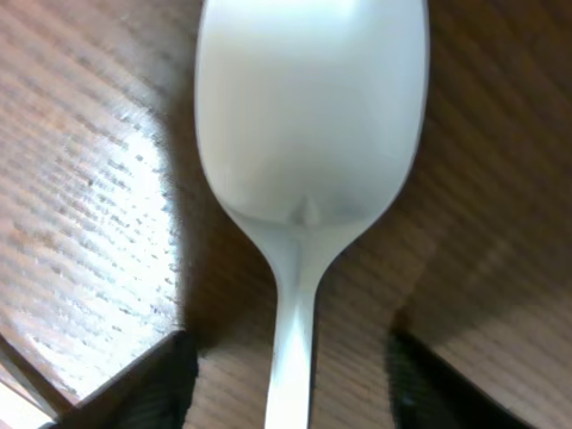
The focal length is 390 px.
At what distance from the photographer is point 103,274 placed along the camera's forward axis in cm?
8.7

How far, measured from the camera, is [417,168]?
0.232 ft

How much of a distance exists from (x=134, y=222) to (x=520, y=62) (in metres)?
0.076

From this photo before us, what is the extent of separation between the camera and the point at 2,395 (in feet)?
0.364

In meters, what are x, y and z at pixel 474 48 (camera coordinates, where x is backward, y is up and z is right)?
(-0.060, 0.026, 0.030)

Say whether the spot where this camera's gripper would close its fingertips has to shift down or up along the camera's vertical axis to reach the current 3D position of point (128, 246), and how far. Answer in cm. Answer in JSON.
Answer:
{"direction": "up", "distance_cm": 2.7}

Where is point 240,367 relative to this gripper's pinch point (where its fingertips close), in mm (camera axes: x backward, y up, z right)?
(-5, -6, -11)

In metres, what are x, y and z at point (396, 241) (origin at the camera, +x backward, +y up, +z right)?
(-0.079, -0.005, 0.022)

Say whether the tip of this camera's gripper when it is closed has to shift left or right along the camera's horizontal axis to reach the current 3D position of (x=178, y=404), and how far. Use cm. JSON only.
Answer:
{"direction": "left", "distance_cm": 2.3}

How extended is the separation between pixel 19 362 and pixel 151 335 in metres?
0.041

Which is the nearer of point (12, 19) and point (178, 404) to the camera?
point (12, 19)

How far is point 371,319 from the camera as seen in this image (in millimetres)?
90

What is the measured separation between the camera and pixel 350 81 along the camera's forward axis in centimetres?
5.9

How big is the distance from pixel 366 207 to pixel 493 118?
0.026 metres

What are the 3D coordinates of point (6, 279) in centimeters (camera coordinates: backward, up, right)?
(-8.9, -1.5, -6.5)

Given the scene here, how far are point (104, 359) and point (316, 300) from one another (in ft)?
0.198

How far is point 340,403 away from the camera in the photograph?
105 millimetres

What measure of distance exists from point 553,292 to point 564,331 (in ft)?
0.044

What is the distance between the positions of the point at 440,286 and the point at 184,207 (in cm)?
5.7

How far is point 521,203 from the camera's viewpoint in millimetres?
73

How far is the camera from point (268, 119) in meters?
0.061

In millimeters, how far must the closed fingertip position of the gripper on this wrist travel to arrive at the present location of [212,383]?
24

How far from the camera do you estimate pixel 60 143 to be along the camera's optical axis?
7.2 centimetres

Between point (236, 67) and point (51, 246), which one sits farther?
point (51, 246)

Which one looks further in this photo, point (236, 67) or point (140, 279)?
point (140, 279)
